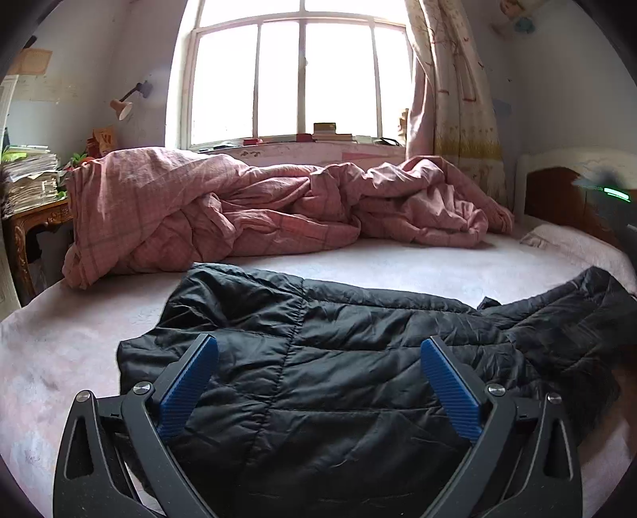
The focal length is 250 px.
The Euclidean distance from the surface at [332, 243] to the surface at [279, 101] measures 111.4cm.
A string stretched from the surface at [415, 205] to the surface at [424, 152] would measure 56.0cm.
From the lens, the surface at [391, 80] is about 110.9cm away.
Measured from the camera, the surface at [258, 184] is 57.2cm away.
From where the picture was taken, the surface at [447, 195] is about 71.6cm away.
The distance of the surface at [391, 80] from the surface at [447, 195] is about 96.0cm.
